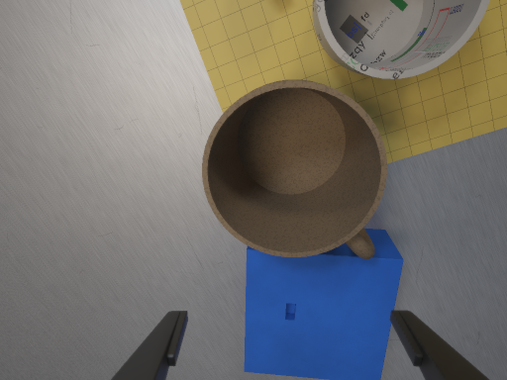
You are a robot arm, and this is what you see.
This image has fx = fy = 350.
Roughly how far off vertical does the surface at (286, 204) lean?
Approximately 6°
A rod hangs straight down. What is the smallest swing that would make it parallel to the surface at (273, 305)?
Approximately 90°
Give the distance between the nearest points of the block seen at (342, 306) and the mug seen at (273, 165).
Approximately 0.7 cm
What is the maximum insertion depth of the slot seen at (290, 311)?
Approximately 0.8 cm
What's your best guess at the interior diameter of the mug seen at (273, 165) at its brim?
Approximately 9.2 cm
